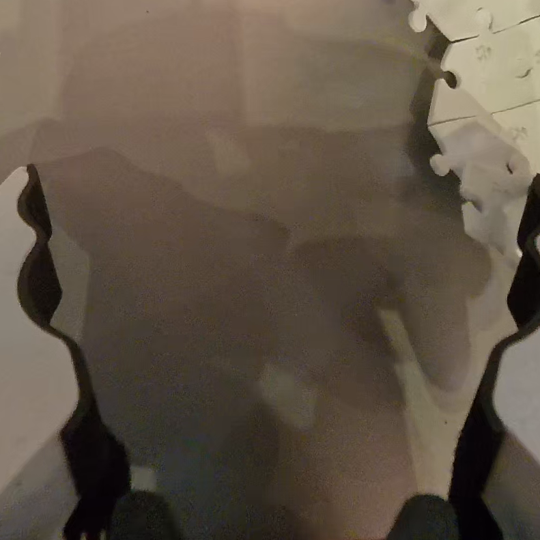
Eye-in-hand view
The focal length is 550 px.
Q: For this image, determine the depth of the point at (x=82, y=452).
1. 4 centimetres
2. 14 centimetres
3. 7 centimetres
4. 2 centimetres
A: 3. 7 centimetres
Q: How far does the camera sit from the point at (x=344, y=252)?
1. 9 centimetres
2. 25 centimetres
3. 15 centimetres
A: 3. 15 centimetres
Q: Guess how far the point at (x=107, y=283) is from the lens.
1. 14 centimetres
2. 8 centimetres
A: 1. 14 centimetres
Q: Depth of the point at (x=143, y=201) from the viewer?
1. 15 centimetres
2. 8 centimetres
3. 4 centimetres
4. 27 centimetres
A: 1. 15 centimetres
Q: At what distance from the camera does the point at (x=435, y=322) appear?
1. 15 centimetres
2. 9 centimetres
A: 1. 15 centimetres
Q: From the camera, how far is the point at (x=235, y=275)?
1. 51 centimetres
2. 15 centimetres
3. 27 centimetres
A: 2. 15 centimetres
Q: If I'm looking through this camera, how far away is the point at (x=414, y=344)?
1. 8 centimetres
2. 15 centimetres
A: 2. 15 centimetres
